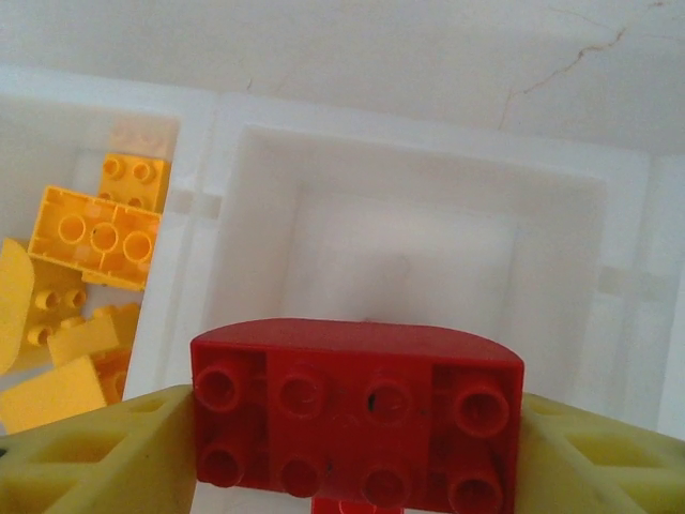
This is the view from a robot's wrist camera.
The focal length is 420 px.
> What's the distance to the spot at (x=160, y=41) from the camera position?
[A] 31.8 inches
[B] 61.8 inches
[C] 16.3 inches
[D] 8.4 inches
[D] 8.4 inches
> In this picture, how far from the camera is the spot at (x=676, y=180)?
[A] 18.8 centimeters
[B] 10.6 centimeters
[B] 10.6 centimeters
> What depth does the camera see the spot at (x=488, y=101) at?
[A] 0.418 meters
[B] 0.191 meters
[B] 0.191 meters
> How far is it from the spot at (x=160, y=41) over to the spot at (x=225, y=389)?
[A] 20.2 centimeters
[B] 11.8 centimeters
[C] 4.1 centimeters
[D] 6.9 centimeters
[A] 20.2 centimeters
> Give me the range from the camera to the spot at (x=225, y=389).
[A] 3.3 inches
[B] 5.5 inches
[A] 3.3 inches
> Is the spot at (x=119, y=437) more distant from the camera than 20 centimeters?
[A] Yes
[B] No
[B] No
